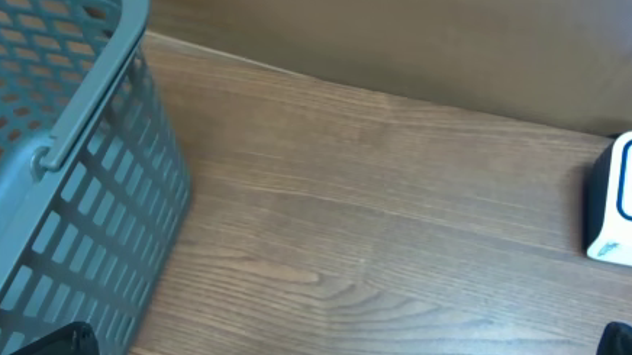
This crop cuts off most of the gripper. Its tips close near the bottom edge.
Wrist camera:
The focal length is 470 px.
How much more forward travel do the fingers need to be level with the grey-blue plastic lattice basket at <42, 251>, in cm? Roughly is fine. Something like 17 cm.
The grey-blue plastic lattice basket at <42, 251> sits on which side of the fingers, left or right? left
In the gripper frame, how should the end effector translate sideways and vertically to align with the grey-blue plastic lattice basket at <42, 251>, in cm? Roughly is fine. It's 19 cm to the left and 10 cm down in the gripper's frame.
